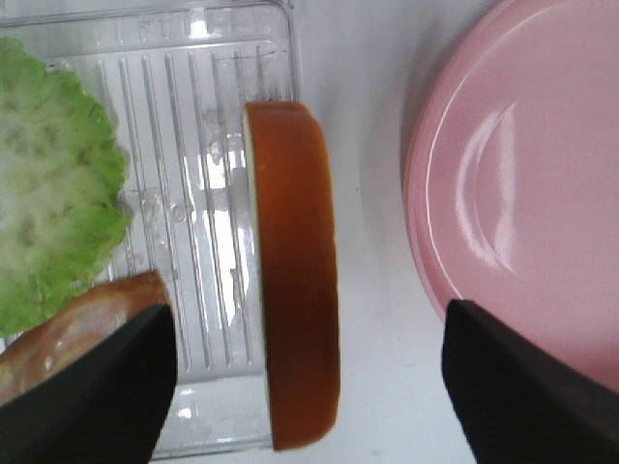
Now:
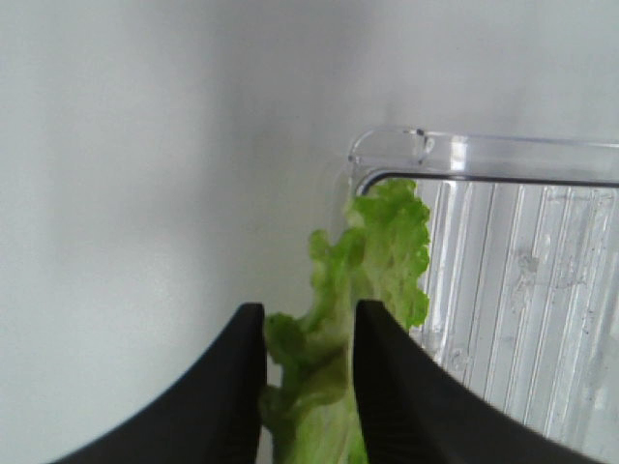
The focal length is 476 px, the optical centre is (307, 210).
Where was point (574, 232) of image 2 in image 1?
[251, 88]
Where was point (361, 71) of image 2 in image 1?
out of view
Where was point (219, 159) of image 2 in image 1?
out of view
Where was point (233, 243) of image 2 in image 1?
out of view
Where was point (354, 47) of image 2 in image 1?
out of view
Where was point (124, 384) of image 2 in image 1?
out of view
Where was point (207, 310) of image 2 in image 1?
out of view
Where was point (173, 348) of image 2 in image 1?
out of view
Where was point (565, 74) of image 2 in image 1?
out of view
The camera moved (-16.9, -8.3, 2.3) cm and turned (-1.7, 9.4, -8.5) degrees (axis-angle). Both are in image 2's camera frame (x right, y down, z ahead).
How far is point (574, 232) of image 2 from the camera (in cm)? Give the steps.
In image 1: (251, 88)
Lens distortion: small
Corrected for the turn = (251, 88) rotated by (1.7, -9.4, 8.5) degrees = (190, 56)
Disparity in x = 190 - 574 = -384 px
Pixels from centre = 190 - 307 = -117 px
Depth = (focal length · move right - pixels from centre · move ahead) / disparity = (476 · (-16.9) - (-117) · 2.3) / (-384) = (-8044.4 - (-269.1)) / (-384) = -7775.3 / (-384) = 20.2 cm
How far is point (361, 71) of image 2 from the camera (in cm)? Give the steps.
In image 1: out of view, so can't triangulate
Depth by eye ≈ 17.4 cm
